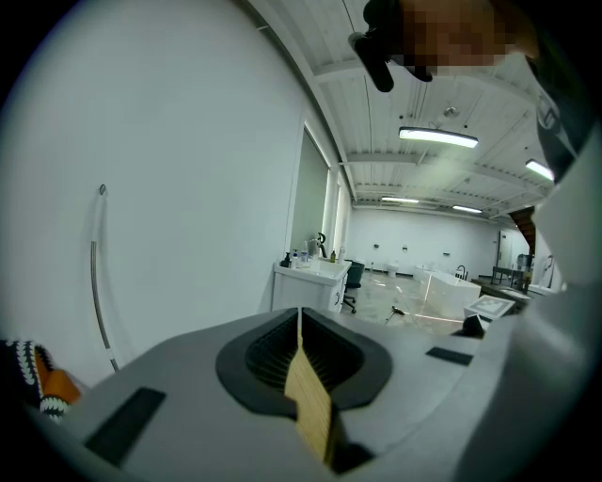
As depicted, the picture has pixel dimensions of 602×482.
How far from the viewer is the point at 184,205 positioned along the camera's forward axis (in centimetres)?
47.9

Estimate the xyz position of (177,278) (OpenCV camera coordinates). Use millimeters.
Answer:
(-510, 158, 468)

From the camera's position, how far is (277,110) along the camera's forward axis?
893 millimetres

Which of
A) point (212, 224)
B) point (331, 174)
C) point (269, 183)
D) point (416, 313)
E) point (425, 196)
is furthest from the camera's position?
point (425, 196)

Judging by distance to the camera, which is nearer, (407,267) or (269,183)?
(269,183)

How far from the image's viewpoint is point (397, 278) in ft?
13.974

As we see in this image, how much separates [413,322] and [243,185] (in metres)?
2.676

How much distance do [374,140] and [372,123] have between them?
441mm

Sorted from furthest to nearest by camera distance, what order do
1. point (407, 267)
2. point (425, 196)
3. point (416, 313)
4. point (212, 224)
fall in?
1. point (407, 267)
2. point (425, 196)
3. point (416, 313)
4. point (212, 224)

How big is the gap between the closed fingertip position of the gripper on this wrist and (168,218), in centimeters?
61.8

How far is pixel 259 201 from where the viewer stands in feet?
2.882

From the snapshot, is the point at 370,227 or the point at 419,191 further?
the point at 370,227

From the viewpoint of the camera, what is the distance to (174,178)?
42.0cm

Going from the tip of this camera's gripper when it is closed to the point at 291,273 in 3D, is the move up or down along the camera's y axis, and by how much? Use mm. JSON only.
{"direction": "down", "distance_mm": 195}

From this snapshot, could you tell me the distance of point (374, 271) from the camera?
4.504m

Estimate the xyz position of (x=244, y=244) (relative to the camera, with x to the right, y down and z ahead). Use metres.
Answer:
(-0.332, 0.024, 0.802)

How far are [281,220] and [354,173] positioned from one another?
128.01 inches

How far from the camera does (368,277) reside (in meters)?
4.203

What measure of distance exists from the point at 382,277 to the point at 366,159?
3.665 m

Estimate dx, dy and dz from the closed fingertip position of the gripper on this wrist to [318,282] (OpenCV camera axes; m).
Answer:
(0.115, 0.241, 0.837)

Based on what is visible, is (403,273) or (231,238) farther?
(403,273)

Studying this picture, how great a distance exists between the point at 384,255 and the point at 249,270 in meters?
4.739

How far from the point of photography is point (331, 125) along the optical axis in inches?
66.51

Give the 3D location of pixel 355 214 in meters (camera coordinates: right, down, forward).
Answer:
(1.880, -0.899, 4.654)

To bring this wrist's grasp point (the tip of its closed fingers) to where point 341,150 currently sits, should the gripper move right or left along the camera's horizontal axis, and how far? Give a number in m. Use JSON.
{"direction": "right", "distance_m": 0.747}

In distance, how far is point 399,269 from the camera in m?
4.238

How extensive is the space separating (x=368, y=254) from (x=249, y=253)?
4.564 meters
